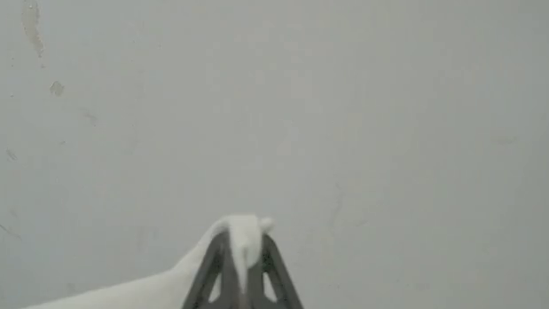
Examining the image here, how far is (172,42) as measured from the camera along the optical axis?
1.304 feet

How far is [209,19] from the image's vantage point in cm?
39.2

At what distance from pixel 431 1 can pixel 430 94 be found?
6.9cm

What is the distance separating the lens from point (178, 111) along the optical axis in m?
0.400

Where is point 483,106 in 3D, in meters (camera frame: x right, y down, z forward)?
(0.161, -0.035, 0.354)

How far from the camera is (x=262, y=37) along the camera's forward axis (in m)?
0.385

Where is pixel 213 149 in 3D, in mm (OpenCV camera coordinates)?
(-55, -4, 396)

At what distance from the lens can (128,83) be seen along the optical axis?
40.7 cm

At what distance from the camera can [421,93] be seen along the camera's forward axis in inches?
14.27

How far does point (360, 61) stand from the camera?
37.1cm

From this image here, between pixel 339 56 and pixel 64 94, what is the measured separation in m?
0.256

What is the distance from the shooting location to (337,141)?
0.376m

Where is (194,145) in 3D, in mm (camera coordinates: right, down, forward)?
(-72, -9, 399)

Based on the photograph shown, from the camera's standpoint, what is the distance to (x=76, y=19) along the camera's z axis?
1.354 feet
